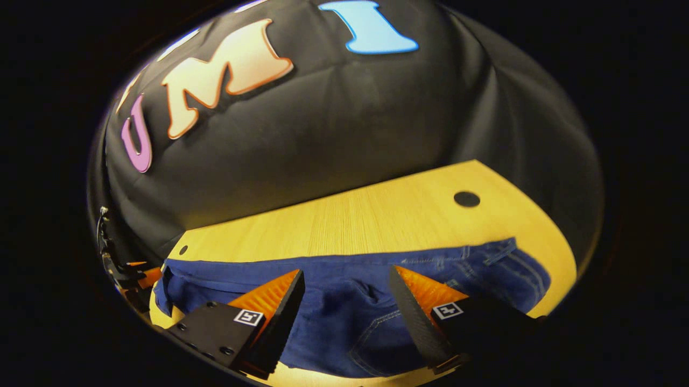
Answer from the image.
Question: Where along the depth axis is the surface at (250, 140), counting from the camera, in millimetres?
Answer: 335mm

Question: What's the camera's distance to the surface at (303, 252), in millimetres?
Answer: 279mm

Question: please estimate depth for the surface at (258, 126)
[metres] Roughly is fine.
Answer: 0.32m

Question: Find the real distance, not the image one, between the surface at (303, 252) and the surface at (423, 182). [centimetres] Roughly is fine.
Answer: 31cm

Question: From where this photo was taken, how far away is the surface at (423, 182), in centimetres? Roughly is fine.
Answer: 37cm

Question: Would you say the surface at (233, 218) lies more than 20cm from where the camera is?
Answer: yes

